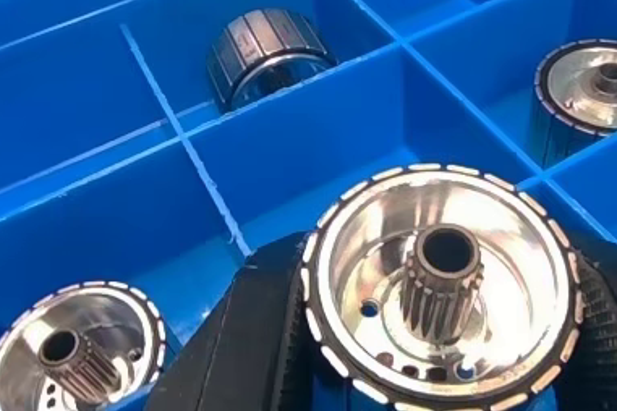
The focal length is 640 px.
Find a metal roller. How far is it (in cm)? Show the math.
Position in the image: (442, 283)
Edges: (309, 326), (578, 290)
Apparent span = sqrt((578 - 309)^2 + (326 - 290)^2) = 271 px
Real span: about 3.3 cm
Depth = focal length * real span / apparent span = 640 * 3.3 / 271 = 7.8 cm
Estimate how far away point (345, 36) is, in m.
0.17
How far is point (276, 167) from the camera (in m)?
0.15
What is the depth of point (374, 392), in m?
0.07
